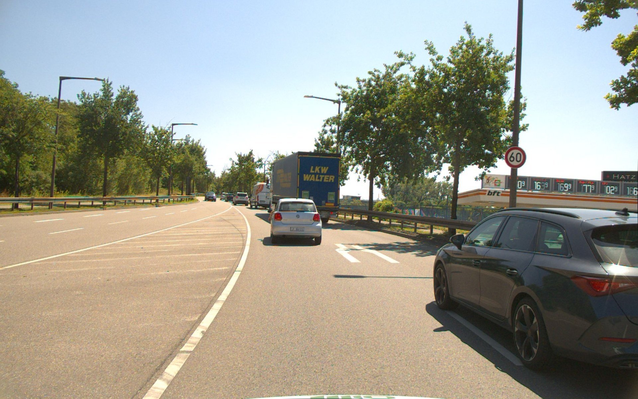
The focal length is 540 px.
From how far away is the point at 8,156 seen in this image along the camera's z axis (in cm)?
2930

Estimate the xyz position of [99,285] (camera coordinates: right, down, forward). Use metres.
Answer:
(-3.72, 1.41, 8.90)

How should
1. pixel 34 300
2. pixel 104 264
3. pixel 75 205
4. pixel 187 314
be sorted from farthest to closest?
pixel 75 205 > pixel 104 264 > pixel 34 300 > pixel 187 314

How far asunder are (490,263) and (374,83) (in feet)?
90.4

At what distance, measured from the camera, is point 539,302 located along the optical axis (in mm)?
5088

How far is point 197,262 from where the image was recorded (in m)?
12.3

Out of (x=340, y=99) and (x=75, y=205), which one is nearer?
(x=340, y=99)

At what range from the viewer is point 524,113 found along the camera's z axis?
19955 mm

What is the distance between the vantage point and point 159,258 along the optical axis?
500 inches

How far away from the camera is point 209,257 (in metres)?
13.2

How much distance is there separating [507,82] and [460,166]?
3.46 metres

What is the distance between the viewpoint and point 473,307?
656 cm

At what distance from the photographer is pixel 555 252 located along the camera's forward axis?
496 centimetres

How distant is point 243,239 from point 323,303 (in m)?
11.7

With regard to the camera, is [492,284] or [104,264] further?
[104,264]

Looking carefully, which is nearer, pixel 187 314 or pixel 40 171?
pixel 187 314

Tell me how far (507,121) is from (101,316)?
55.6 feet

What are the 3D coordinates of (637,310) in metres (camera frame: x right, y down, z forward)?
(2.30, 0.80, 3.93)

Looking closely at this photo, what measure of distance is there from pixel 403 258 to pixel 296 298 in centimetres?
631

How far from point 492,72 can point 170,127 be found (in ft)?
142

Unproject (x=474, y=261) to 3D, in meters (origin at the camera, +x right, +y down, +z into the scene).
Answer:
(1.82, 0.75, 6.48)

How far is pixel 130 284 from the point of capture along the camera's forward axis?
9.18 meters

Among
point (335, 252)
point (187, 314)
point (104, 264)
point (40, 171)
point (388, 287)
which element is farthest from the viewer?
point (40, 171)
